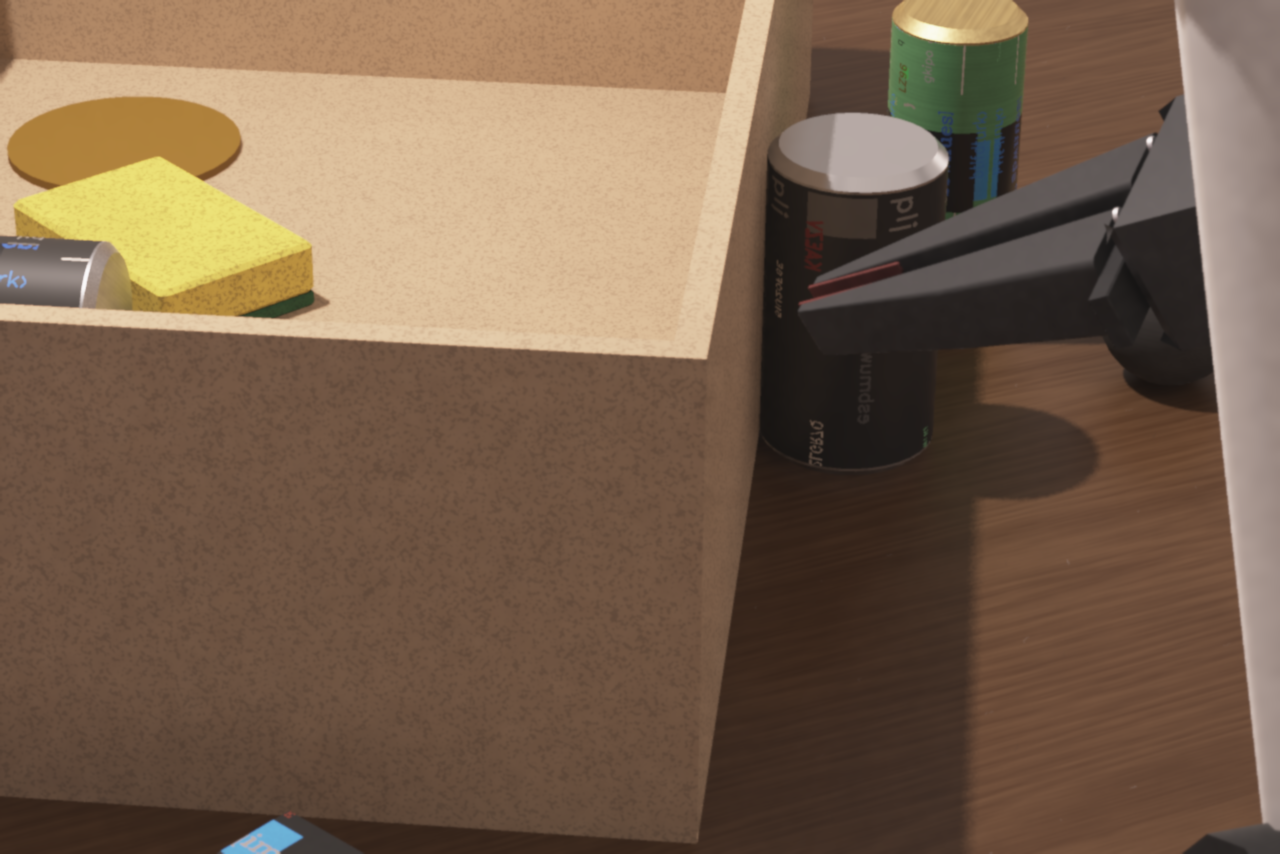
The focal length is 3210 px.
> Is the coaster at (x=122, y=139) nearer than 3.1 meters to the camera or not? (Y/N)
Y.
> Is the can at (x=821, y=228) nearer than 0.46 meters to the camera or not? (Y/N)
N.
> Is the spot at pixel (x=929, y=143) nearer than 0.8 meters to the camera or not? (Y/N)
N.
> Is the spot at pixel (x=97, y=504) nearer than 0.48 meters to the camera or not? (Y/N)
N.
